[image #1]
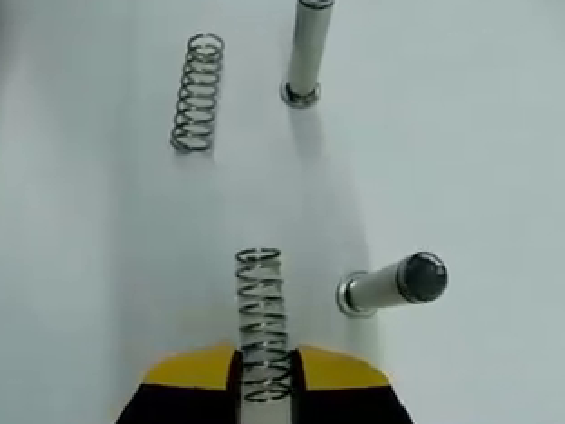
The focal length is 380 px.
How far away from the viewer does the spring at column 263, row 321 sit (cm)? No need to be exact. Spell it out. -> Thirteen centimetres
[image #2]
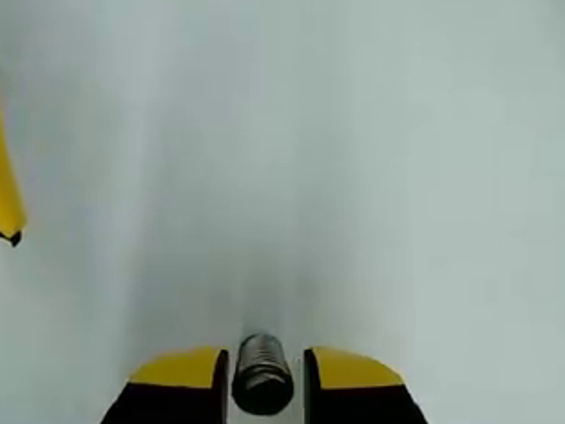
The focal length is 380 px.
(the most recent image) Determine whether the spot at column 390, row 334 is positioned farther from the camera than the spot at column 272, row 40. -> No
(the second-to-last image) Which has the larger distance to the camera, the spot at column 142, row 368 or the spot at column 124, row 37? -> The spot at column 124, row 37
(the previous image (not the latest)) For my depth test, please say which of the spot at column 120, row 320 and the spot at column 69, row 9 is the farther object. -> The spot at column 69, row 9
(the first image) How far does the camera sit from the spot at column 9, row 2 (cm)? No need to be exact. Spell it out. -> Seventeen centimetres
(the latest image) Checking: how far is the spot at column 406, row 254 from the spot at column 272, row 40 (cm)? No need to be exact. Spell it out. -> Eleven centimetres
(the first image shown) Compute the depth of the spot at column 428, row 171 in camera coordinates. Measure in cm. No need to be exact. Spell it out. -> Fifteen centimetres
